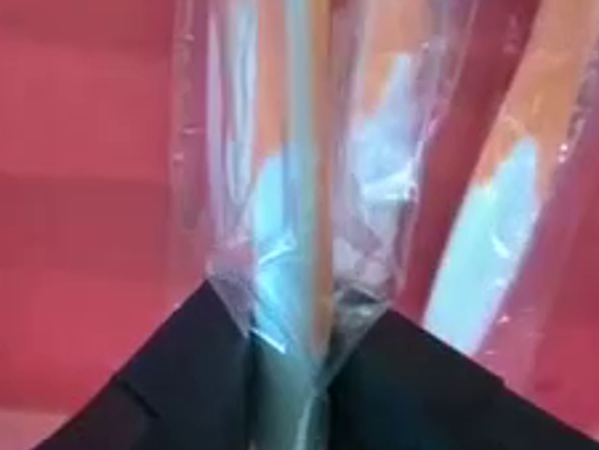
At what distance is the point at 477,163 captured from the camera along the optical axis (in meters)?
0.166

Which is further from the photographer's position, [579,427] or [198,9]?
[579,427]

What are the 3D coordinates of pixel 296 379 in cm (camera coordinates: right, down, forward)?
(-0.1, 1.6, 9.1)

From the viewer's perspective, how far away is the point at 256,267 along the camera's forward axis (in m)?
0.089

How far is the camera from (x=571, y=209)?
17.2 cm

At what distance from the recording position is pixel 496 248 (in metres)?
0.174

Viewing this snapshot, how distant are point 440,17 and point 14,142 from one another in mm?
86

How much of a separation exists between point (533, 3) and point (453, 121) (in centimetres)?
2.5

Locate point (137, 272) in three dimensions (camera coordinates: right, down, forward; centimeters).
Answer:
(-3.5, 1.0, 18.4)

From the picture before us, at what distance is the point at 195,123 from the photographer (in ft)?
0.537

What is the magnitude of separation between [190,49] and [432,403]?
9.9 cm

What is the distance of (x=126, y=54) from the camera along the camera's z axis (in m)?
0.157

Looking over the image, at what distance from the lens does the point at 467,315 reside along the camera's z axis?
0.595 ft

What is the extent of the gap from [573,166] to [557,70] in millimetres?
20

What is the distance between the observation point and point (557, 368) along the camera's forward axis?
194mm

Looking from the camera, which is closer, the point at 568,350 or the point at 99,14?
the point at 99,14

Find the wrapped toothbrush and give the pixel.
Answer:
(280, 73)

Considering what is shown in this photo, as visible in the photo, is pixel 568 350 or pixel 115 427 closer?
pixel 115 427
